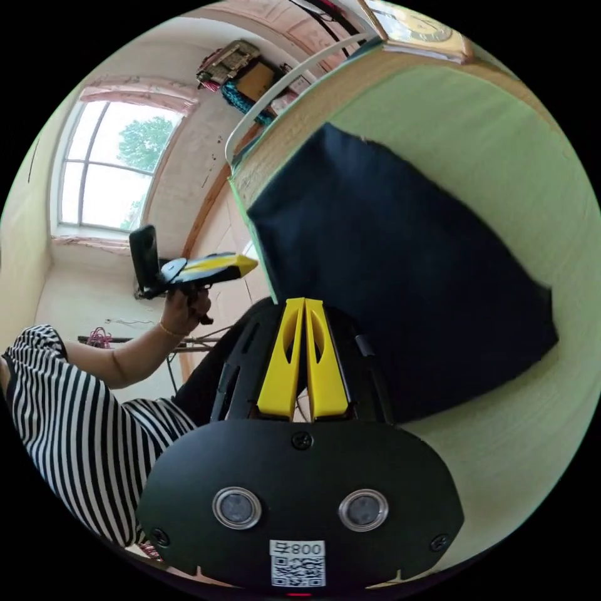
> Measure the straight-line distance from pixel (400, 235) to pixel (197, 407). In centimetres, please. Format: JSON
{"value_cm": 53.6}
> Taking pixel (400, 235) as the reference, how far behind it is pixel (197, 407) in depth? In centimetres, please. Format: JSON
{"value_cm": 19.0}
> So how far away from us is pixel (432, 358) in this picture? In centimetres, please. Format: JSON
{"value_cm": 14.6}
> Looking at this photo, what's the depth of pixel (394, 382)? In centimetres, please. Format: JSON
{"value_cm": 16.8}
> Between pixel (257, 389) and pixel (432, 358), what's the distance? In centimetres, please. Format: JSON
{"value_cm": 17.3}
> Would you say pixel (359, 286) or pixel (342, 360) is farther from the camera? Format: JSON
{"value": "pixel (359, 286)"}
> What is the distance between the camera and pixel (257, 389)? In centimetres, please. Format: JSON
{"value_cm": 6.6}
